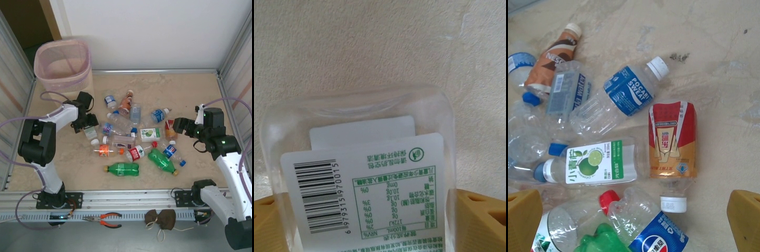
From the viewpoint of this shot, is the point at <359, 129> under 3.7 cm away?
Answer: No
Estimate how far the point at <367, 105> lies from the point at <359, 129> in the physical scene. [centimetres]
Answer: 3.1 cm
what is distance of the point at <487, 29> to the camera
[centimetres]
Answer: 10.1 cm
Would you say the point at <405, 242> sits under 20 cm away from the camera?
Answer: Yes
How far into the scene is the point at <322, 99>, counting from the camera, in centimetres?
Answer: 9.6 cm
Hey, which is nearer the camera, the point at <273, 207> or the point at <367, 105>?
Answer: The point at <273, 207>
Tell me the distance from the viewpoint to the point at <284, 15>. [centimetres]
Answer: 8.7 cm
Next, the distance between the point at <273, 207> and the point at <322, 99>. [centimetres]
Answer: 5.0 cm
